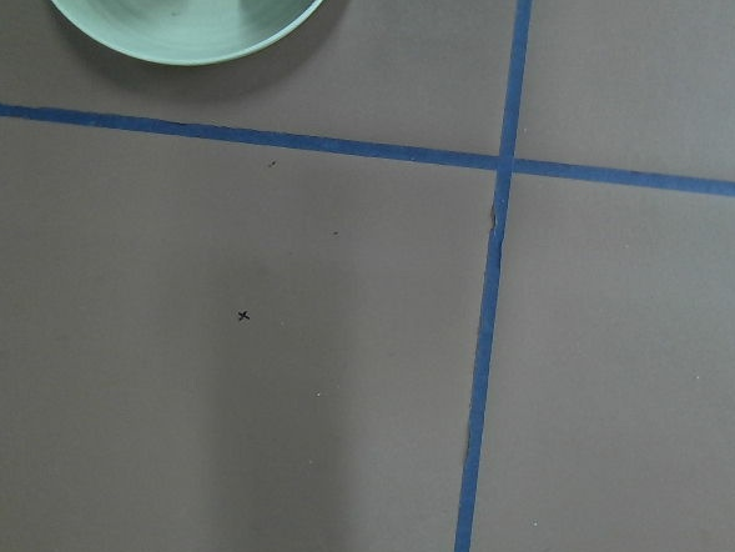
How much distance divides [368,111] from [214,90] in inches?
4.30

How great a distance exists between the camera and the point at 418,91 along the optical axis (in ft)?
1.31

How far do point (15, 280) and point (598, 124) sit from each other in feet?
1.38

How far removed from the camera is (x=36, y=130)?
41.2 centimetres

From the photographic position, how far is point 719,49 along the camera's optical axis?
1.276 feet

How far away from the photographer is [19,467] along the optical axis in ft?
1.33

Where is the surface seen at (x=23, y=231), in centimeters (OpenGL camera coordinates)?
(-24.2, 3.1, -41.0)

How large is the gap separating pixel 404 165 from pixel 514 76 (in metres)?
0.10

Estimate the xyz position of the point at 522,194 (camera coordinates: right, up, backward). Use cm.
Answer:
(10.6, 5.6, -39.3)

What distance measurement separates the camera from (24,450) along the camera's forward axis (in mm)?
407

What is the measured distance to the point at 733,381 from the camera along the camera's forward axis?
383mm

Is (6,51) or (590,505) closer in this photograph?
(590,505)

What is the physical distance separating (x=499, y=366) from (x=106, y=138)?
31.6 cm

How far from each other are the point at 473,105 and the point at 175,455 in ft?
1.04

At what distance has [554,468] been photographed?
0.39 meters

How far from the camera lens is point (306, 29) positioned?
1.321 feet

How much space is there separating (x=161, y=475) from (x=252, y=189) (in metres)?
0.21

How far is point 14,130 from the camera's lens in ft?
1.35

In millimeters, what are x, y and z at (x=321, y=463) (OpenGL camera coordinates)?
(-32, -129, -396)

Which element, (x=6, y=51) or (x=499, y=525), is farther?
(x=6, y=51)
